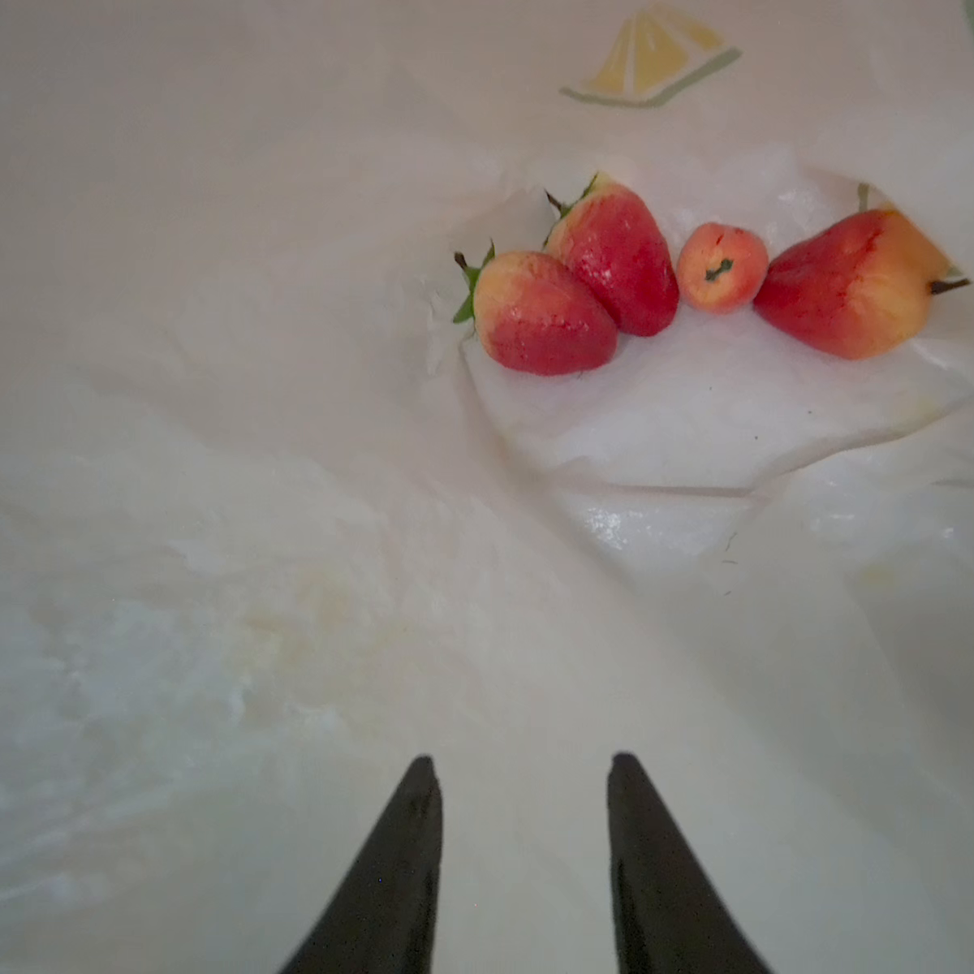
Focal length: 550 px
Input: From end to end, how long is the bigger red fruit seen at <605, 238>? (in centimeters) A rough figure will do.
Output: 7 centimetres
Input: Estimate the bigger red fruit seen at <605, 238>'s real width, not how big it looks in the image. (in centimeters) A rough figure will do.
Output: 4 centimetres
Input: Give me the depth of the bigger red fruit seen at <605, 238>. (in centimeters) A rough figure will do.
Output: 24 centimetres
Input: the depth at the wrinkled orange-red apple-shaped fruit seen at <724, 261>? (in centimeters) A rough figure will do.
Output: 24 centimetres
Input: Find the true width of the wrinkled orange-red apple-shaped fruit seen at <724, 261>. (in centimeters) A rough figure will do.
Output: 4 centimetres
